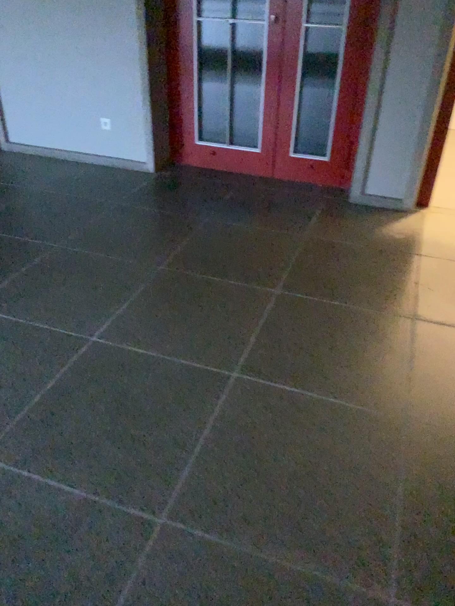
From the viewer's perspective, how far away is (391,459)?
1722 millimetres

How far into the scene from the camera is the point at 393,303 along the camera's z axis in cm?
254

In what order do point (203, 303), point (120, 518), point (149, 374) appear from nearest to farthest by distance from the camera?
point (120, 518) → point (149, 374) → point (203, 303)

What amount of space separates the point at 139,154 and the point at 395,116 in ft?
6.39

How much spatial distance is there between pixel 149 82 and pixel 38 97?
103 cm

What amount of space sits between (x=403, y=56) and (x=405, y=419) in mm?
2292

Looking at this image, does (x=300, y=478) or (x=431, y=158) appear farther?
(x=431, y=158)

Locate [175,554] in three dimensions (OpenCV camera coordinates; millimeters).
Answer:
(-145, 732, 1429)

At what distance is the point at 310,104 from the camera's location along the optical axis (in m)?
3.62

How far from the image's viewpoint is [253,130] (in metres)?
3.87

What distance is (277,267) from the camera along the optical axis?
280 centimetres

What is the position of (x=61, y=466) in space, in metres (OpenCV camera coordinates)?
(-0.55, 0.57, 1.68)

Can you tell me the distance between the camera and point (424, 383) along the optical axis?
80.4 inches

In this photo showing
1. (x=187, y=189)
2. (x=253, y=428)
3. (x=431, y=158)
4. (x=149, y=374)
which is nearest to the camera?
(x=253, y=428)

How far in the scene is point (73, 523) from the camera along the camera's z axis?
1.51 metres

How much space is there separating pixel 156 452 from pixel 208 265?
1300 millimetres

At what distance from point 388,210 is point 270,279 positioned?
131 cm

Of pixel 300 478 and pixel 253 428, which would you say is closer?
pixel 300 478

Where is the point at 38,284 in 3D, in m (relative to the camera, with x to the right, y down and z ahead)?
(-0.98, -0.06, 2.62)

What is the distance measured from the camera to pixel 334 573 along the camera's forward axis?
4.52 ft

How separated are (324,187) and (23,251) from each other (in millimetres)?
2184

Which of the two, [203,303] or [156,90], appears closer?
[203,303]

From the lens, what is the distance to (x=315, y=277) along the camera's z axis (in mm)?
2730
